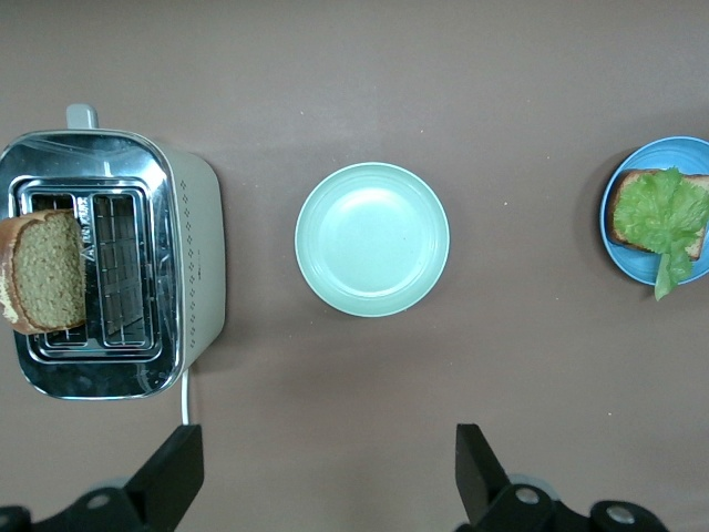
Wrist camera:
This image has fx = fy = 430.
Hey, how wide's the blue plate @ column 372, row 238? Use a full sentence. Answer: In reality, the blue plate @ column 372, row 238 is 199 mm wide.
So which is further, the blue plate @ column 372, row 238 or the slice @ column 42, row 285? Use a full sentence. Answer: Of the blue plate @ column 372, row 238 and the slice @ column 42, row 285, the more remote from the camera is the blue plate.
